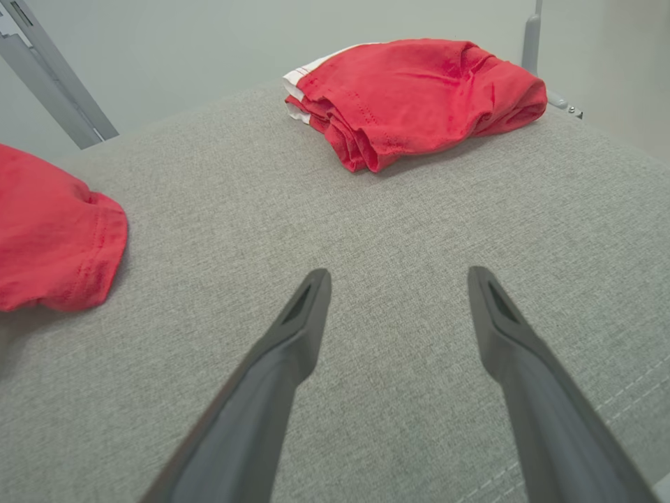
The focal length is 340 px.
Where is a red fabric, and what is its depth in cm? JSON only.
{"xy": [403, 95], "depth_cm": 24.1}
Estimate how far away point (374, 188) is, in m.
0.228
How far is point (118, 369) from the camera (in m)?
0.166
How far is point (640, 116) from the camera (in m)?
0.794
